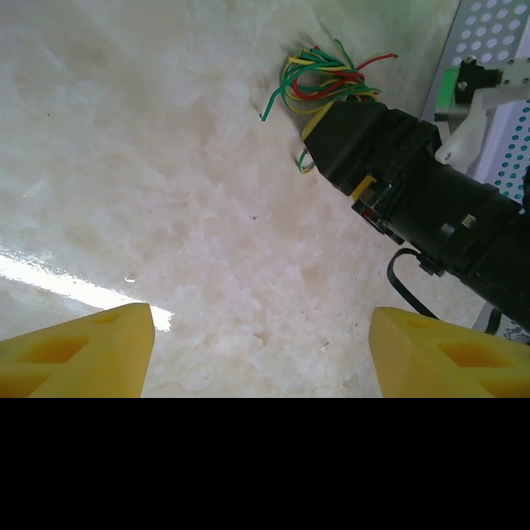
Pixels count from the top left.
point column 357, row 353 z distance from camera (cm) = 44
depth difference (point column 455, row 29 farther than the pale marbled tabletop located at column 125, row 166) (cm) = 15
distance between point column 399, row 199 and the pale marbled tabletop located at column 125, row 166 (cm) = 18
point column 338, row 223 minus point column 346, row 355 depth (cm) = -8
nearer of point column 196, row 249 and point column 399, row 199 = point column 399, row 199
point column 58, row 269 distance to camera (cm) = 20
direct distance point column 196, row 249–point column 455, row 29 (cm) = 37
